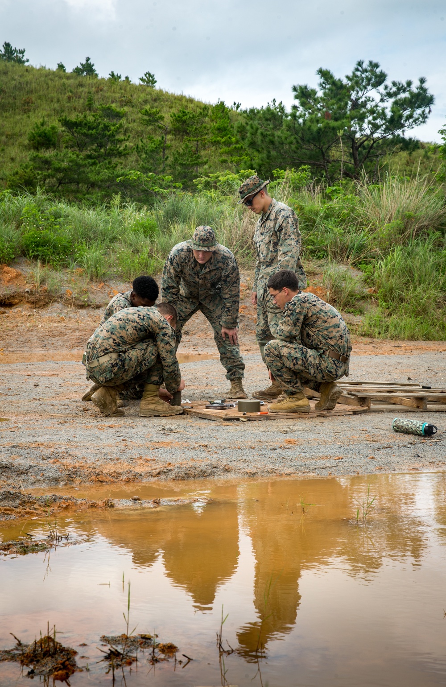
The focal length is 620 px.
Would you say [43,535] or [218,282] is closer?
[43,535]

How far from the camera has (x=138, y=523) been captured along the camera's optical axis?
3.19m

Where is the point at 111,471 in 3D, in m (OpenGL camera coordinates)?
(-0.74, -0.85, -4.08)

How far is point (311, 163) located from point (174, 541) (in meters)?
18.7

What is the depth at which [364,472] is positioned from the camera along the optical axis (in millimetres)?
4207

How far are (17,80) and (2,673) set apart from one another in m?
48.1

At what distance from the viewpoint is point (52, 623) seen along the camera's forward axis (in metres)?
2.16

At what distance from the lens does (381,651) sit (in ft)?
6.49

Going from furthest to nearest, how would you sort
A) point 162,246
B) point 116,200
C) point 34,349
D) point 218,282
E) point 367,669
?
point 116,200
point 162,246
point 34,349
point 218,282
point 367,669

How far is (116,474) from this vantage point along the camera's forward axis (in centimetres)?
404

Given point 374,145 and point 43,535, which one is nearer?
point 43,535

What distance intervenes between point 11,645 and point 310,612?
104cm

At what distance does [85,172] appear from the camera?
23141 millimetres

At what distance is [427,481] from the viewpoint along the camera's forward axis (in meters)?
3.97

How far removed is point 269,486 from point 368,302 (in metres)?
10.6

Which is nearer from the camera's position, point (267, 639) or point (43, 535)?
point (267, 639)

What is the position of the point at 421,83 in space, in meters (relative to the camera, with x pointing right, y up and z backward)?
(6.55, 8.57, -20.30)

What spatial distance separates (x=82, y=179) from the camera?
23.1 metres

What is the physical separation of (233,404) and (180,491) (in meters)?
2.51

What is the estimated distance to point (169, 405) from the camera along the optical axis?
6.00 metres

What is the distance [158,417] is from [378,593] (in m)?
3.72

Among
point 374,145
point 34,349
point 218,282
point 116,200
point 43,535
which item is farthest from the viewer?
point 374,145

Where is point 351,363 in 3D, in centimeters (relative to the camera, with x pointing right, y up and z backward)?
(200, -32, -955)
